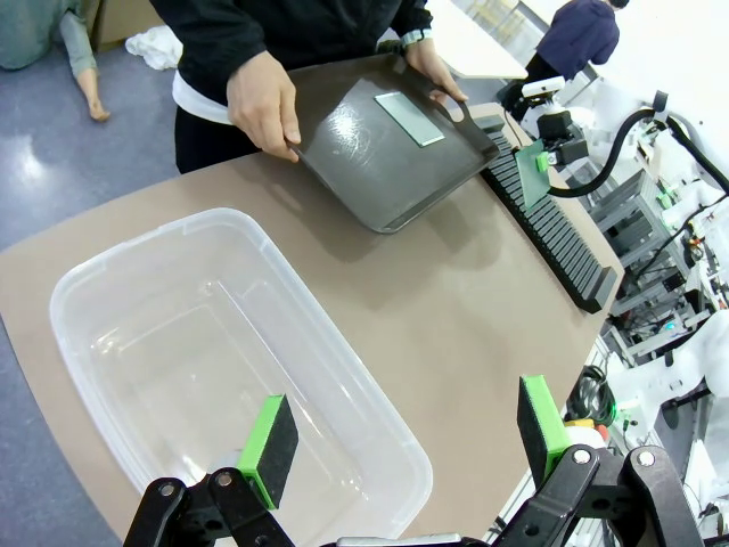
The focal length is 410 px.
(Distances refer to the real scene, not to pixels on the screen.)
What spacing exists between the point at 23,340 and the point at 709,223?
156.84 inches

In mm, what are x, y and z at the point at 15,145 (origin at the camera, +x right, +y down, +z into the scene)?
(-1159, -467, 1009)

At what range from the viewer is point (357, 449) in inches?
18.59

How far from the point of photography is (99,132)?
1.238 meters

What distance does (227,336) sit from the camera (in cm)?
46.2

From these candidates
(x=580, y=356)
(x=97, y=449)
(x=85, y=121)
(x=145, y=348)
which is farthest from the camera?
(x=85, y=121)

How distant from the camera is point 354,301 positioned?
625 mm

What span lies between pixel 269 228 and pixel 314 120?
0.209 metres

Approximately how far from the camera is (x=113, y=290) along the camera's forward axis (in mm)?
354

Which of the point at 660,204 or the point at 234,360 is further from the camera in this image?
the point at 660,204

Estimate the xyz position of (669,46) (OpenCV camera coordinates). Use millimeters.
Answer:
(3234, -2436, 2850)

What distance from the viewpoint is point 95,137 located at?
1.218 meters

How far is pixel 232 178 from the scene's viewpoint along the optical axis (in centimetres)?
59.1

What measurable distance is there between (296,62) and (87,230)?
0.454 meters

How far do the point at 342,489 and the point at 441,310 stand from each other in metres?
0.403

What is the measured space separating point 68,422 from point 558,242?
1.090 meters

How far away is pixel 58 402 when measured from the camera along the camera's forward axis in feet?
1.009

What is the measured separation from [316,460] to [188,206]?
361mm

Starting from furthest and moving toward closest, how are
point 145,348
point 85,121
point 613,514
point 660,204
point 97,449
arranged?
point 660,204 → point 85,121 → point 145,348 → point 97,449 → point 613,514

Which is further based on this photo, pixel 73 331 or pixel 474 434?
pixel 474 434

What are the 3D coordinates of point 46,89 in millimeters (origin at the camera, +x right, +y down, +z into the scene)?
(-1201, -749, 1156)

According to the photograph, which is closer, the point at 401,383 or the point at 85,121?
the point at 401,383

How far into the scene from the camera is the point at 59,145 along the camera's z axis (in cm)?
112.0
